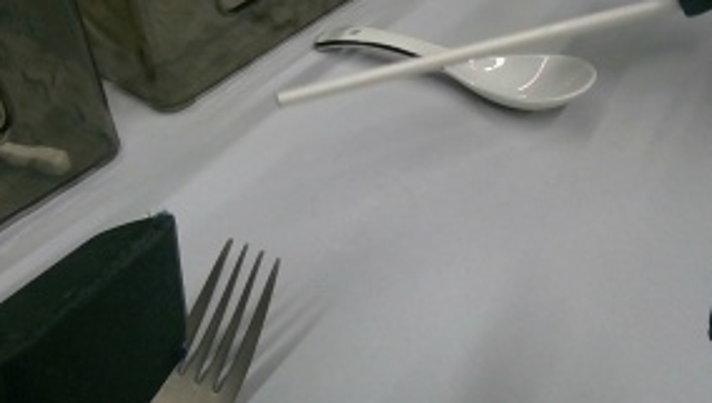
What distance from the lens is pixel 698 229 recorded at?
0.206 meters

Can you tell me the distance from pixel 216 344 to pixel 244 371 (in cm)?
1.3

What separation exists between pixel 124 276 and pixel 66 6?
0.137m

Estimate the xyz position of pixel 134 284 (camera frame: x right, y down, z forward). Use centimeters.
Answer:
(-2.8, 1.1, 7.2)

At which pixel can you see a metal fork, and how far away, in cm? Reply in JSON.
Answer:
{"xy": [196, 386], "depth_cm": 15.6}

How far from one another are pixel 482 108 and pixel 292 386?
0.507 ft

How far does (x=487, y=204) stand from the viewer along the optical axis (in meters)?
0.211

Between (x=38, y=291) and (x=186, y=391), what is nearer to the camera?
(x=38, y=291)

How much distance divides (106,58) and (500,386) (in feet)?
0.655

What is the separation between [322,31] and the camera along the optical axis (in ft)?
0.944

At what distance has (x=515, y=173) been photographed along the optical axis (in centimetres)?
22.2

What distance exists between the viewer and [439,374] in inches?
6.39

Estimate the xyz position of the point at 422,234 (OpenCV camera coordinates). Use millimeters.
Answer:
(25, 12, 199)

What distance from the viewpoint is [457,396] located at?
0.158 metres

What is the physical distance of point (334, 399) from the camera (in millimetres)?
156

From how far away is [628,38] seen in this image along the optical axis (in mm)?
303

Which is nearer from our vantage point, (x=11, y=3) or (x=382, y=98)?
(x=11, y=3)

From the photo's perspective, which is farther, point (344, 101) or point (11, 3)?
point (344, 101)
